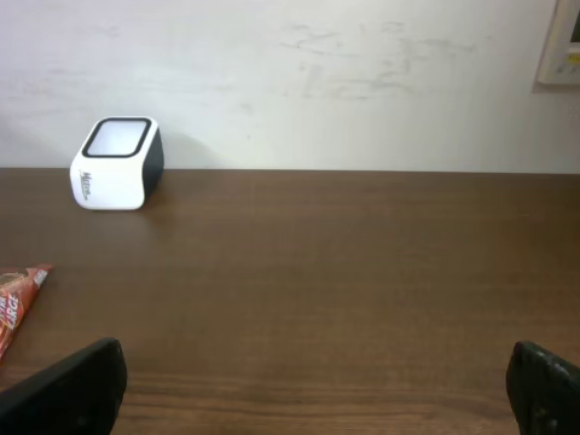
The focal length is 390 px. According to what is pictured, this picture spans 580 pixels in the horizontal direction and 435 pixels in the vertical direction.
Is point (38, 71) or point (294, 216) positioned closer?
point (294, 216)

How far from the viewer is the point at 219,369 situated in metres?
0.30

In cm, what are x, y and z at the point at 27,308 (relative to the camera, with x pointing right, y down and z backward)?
(-22.7, 7.9, -35.2)

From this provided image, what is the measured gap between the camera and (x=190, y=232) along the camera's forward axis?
471 mm

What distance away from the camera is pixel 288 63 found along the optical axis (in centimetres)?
55.6

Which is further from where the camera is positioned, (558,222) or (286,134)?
(286,134)

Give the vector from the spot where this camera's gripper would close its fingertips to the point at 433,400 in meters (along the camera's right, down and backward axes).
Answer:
(0.095, 0.094, -0.173)

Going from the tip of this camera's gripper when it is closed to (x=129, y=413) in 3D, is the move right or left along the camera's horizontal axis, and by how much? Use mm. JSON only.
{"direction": "left", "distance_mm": 112}

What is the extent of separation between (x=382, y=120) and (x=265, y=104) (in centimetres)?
17.9

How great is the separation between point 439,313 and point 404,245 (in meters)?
0.11

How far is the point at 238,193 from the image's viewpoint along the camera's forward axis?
0.56 metres

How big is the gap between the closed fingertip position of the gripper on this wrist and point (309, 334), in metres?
0.24

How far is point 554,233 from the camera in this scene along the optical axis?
0.46 meters

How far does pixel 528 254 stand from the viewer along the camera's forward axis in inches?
16.59

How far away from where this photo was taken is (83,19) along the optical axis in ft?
1.78

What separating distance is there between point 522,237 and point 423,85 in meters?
0.26

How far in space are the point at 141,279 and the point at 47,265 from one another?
10.6cm

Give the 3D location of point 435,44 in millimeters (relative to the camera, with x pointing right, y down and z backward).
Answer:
(204, -242, -533)

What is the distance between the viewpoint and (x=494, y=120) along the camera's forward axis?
1.908ft

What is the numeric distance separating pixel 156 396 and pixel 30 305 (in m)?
0.16

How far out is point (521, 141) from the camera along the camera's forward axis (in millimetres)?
596

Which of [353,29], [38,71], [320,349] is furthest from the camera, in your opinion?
[38,71]

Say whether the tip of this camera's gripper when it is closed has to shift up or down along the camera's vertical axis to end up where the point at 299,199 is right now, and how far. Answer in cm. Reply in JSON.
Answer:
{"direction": "up", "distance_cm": 5.9}

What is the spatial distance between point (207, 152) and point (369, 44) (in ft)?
0.96

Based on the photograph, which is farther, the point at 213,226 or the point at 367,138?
the point at 367,138

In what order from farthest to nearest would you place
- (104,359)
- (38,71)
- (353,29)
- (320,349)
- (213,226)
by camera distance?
(38,71), (353,29), (213,226), (320,349), (104,359)

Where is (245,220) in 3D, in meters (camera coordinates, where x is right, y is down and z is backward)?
(-0.054, 0.004, -0.493)
